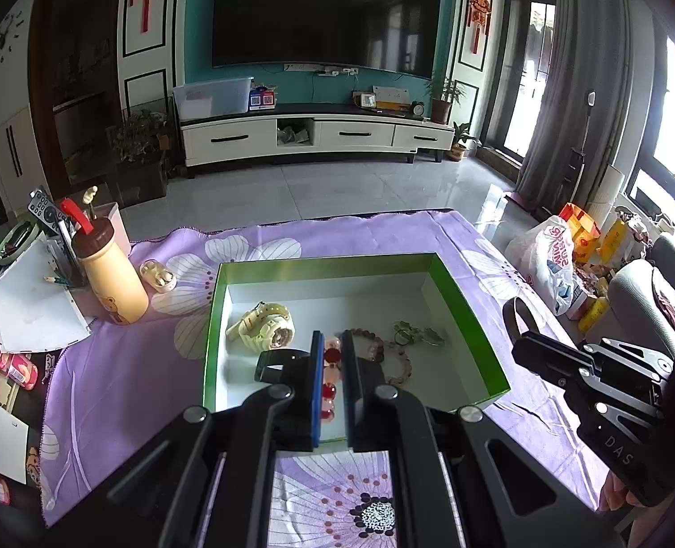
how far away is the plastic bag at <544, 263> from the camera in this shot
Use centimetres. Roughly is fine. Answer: 87
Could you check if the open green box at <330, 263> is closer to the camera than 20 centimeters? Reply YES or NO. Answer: NO.
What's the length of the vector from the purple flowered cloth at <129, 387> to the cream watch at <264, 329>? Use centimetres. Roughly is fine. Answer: 19
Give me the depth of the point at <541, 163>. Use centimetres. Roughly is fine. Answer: 162
